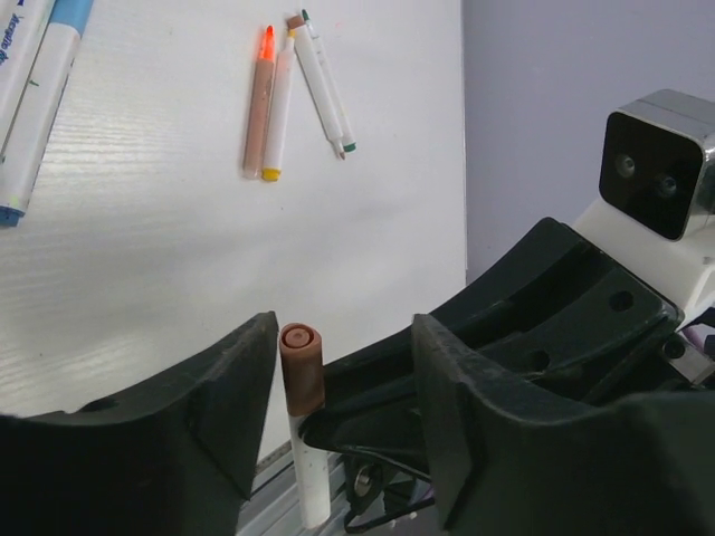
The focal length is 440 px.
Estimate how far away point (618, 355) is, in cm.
14.4
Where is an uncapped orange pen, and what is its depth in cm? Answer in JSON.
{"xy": [259, 101], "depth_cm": 28.9}
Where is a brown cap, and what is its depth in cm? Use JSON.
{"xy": [302, 369], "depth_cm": 12.8}
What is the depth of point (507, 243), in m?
0.672
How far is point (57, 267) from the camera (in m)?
0.203
